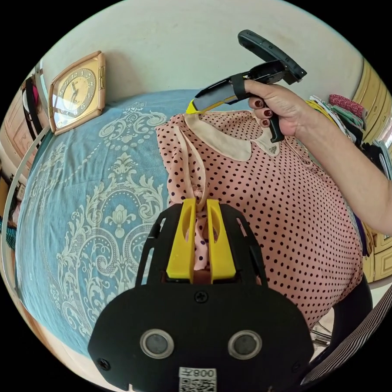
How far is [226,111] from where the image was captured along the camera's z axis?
358mm

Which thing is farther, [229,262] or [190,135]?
[190,135]

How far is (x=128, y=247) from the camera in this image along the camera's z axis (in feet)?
0.54

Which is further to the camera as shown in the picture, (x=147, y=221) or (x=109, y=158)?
(x=109, y=158)

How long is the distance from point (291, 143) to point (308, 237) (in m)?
0.32

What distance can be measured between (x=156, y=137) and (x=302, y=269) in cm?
44.1

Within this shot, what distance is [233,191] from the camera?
0.21 meters

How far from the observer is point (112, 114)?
0.37 metres

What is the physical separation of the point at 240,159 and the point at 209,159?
0.227 ft

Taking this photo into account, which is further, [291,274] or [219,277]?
[291,274]

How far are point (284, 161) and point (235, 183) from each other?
184 mm

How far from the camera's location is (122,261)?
153mm

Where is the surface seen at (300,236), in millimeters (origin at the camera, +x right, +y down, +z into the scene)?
(206, 76, 178)

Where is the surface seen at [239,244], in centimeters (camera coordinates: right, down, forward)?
(2.9, 3.2, 7.4)

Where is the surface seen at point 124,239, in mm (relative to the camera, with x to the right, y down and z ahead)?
(-117, 68, 171)

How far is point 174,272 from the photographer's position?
0.195 feet

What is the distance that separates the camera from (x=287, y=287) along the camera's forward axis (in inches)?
5.48

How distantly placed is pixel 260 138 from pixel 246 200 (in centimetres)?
22.0

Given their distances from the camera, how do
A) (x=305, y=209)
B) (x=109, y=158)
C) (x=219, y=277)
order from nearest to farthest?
(x=219, y=277) < (x=305, y=209) < (x=109, y=158)

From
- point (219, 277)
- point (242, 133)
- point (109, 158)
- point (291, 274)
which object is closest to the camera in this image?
point (219, 277)

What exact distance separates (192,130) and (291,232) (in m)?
0.32

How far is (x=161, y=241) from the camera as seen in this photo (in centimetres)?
7.8

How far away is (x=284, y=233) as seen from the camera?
7.15 inches
